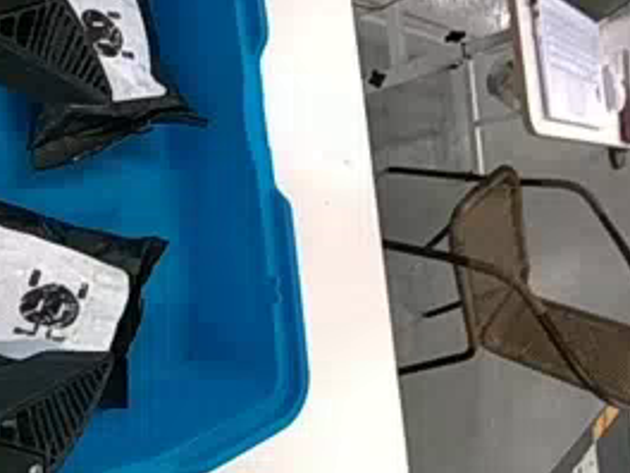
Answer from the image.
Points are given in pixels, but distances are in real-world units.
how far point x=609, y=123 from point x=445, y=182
0.88 metres.
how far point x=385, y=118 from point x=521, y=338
0.87 metres.
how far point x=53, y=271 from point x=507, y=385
2.54 metres.
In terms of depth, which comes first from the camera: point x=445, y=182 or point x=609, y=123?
Point x=609, y=123.
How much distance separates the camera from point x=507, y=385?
2.45 metres.
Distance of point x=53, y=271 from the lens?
0.22 metres.
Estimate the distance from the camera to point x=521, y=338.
1.37 metres.
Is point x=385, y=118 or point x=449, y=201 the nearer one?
Point x=385, y=118.
